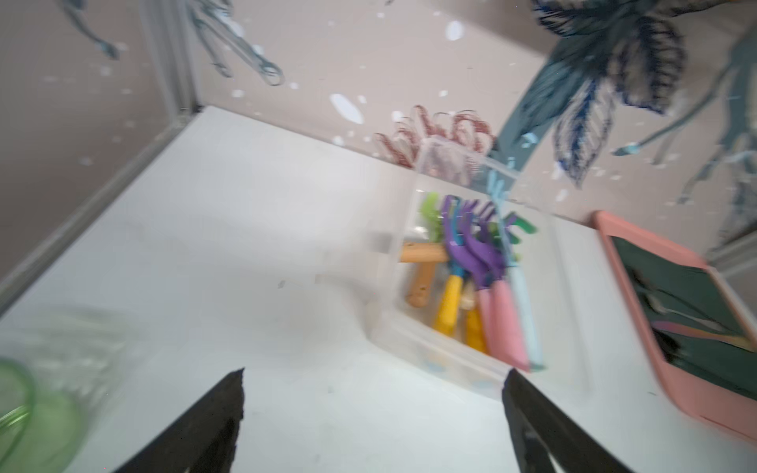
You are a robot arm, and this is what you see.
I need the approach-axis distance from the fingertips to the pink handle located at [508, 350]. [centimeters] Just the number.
11.9

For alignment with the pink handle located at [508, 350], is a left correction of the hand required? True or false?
false

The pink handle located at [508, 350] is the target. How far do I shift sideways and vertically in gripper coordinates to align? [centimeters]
right by 13.1 / down by 12.5

